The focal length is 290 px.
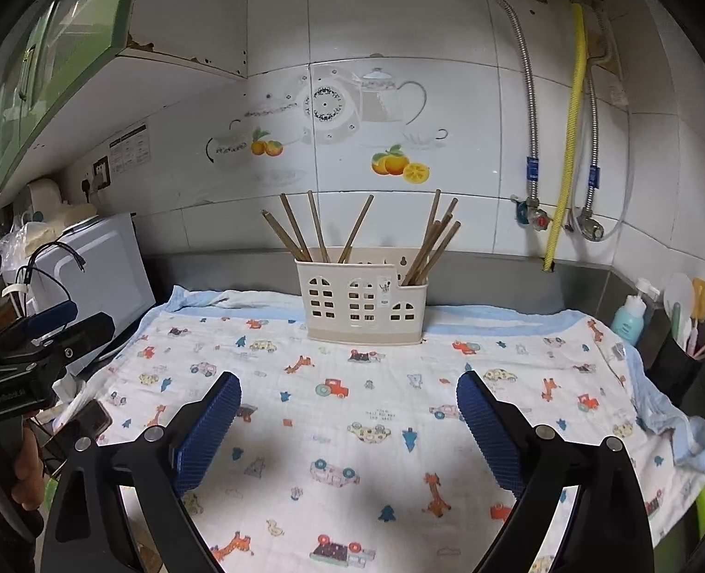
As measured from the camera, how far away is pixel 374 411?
33.3 cm

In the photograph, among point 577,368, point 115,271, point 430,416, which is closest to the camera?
point 430,416

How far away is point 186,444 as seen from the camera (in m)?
0.063

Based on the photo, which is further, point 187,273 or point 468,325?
point 187,273

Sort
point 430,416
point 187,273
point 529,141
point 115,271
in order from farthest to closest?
point 187,273 → point 115,271 → point 529,141 → point 430,416

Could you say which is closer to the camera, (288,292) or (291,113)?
(291,113)

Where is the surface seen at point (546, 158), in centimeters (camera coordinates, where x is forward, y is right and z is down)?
(39.2, 35.3, -23.6)

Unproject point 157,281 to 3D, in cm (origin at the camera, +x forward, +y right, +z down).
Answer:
(61.9, -50.9, -1.7)

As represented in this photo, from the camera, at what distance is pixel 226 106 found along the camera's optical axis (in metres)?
0.435

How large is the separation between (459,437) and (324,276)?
283 millimetres

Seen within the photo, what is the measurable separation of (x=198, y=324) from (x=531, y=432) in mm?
589

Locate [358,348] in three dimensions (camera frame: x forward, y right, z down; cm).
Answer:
(44.7, 1.0, 9.9)

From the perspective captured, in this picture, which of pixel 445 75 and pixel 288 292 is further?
pixel 288 292

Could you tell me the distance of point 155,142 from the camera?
477mm

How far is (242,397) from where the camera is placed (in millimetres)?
355

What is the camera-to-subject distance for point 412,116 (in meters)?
0.413

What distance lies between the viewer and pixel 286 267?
54.4 centimetres

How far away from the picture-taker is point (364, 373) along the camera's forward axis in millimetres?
397

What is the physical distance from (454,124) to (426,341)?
37.3 centimetres

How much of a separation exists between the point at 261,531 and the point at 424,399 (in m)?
0.256

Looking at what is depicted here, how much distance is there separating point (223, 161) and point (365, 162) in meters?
0.281

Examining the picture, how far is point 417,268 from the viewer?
0.387m

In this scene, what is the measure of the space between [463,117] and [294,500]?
0.589m
